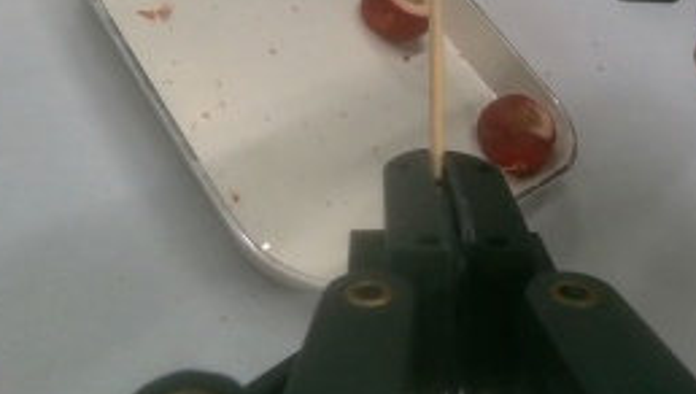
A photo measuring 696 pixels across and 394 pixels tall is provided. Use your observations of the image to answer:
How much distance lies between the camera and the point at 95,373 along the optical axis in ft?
0.427

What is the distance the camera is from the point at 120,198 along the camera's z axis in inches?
6.03

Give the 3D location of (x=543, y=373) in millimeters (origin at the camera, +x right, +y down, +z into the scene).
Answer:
(22, 20, 65)

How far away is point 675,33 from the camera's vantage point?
1.231ft

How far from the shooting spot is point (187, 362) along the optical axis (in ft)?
0.456

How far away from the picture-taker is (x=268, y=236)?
0.532 ft

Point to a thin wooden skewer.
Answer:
[432,31]

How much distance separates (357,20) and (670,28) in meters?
0.263

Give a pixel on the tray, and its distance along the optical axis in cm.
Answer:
(222,203), 14.3 cm

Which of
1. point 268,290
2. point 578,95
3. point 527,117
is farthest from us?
point 578,95

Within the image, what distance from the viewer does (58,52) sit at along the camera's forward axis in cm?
16.8

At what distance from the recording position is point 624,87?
301mm

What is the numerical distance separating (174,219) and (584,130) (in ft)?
0.625

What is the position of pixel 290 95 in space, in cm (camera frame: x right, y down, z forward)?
(-1.9, -3.3, 19.3)

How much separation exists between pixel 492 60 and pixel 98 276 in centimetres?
17.3

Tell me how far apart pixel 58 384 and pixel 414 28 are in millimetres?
167

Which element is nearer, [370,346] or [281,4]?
[370,346]

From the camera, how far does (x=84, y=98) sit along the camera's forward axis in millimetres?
164

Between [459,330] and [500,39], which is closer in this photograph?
[459,330]
